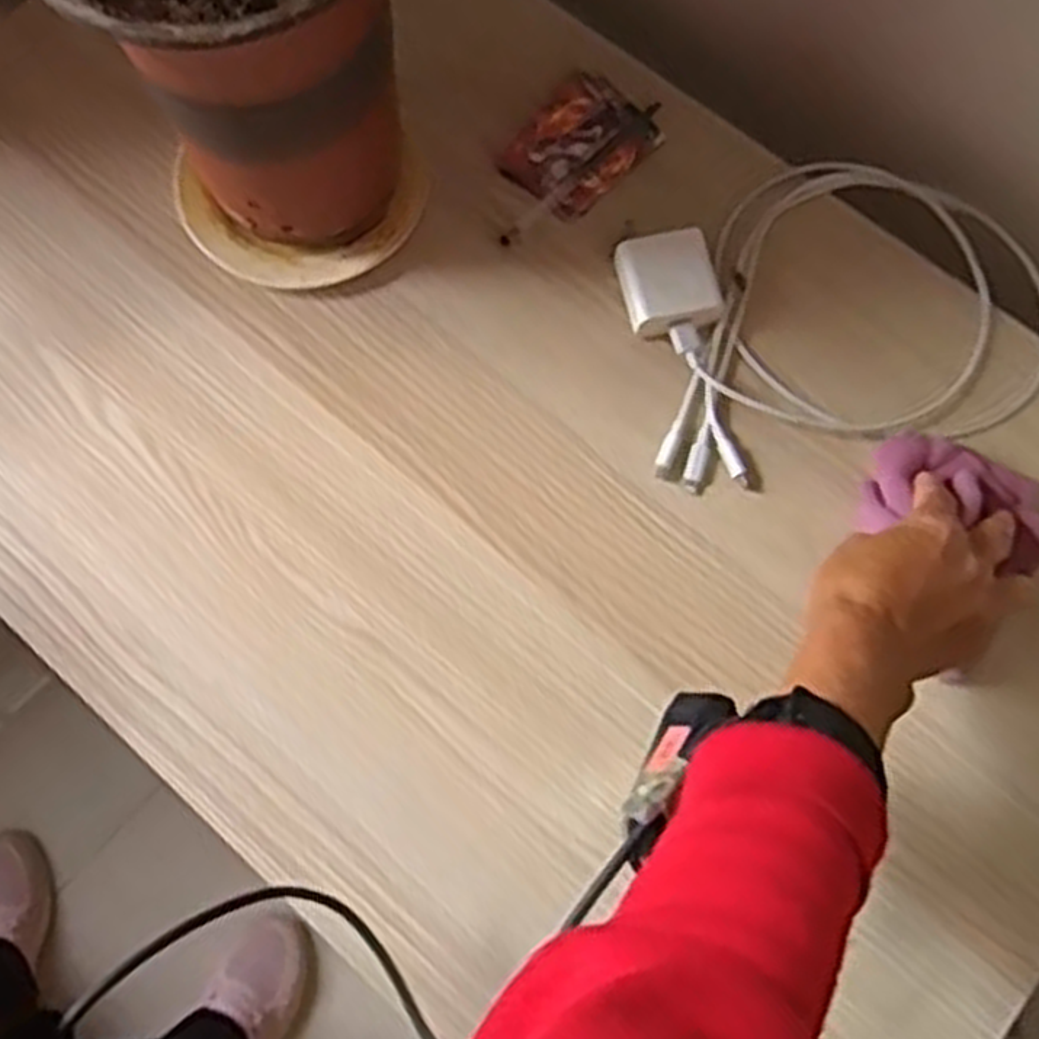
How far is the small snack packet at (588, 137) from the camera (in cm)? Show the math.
Edges: (625, 95), (530, 198)
Actual size across the view: about 8.4 cm
Size in the image = sqrt((625 - 530)^2 + (198 - 95)^2) = 140 px
Focal length: about 1160 px
Distance = focal length * actual size / size in the image = 1160 * 8.4 / 140 = 69.6 cm
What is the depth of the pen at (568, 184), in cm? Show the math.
Edges: (510, 251), (657, 104)
Actual size across the view: about 12.4 cm
Size in the image = sqrt((657 - 510)^2 + (251 - 104)^2) = 208 px
Distance = focal length * actual size / size in the image = 1160 * 12.4 / 208 = 69.2 cm
